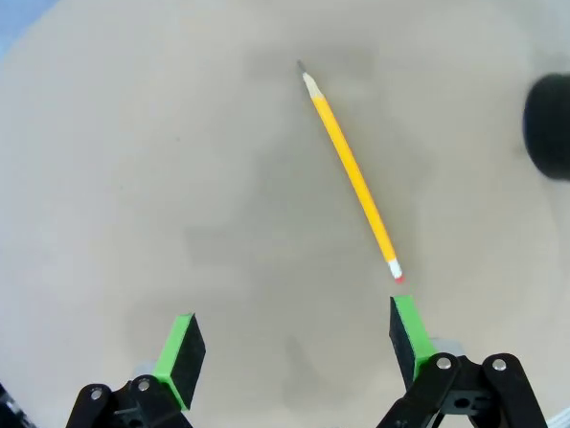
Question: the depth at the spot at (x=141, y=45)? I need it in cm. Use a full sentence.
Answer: From where the picture was taken, the spot at (x=141, y=45) is about 20.8 cm away.

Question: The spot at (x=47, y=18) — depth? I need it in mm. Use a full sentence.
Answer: The spot at (x=47, y=18) appears at a camera distance of 204 mm.

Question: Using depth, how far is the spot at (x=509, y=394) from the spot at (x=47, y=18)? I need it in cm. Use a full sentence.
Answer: The spot at (x=509, y=394) and the spot at (x=47, y=18) sit about 35.6 cm from each other.

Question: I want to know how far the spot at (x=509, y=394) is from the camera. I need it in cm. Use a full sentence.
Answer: The estimated depth of the spot at (x=509, y=394) from the camera is 7.2 cm.

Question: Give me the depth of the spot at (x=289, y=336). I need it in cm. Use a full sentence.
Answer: Along the camera's viewing axis, the spot at (x=289, y=336) is 25.3 cm out.

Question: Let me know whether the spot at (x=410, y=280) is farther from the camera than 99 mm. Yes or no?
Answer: Yes

